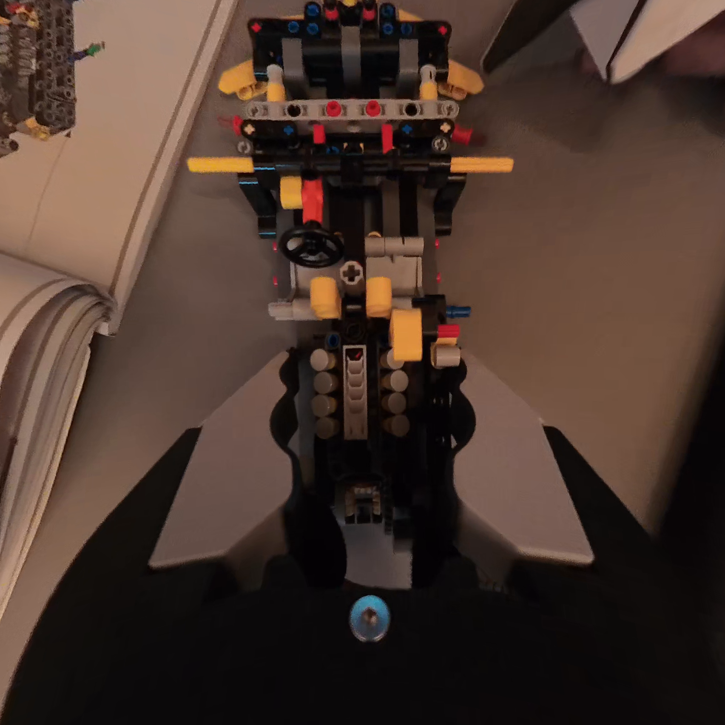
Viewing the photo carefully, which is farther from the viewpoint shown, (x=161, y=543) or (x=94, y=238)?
(x=94, y=238)

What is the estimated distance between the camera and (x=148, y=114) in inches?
6.76

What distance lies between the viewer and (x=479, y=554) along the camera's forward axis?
0.218 feet

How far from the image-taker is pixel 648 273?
0.167 meters

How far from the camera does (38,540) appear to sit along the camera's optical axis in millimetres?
151

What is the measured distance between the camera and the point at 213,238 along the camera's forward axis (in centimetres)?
16.8

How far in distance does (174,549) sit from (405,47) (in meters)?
0.192

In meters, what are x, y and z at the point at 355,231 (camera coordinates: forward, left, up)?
(0.146, 0.002, 0.054)

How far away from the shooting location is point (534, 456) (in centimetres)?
7.9

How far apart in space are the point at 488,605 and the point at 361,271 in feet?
0.330

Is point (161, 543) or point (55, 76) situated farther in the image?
point (55, 76)

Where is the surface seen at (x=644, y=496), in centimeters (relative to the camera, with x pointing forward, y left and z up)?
(15.4, -13.5, -6.4)

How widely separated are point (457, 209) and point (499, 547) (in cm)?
15.6

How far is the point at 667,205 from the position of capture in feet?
0.561

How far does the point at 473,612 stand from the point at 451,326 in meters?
0.087

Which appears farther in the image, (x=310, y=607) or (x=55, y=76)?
(x=55, y=76)

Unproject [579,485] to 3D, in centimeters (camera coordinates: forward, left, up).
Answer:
(7.1, -4.8, -2.7)

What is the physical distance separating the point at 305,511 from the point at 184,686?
8.9cm

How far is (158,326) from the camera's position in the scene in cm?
16.3

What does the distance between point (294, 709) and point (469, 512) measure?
42 mm

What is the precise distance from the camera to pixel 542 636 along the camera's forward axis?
1.76 inches
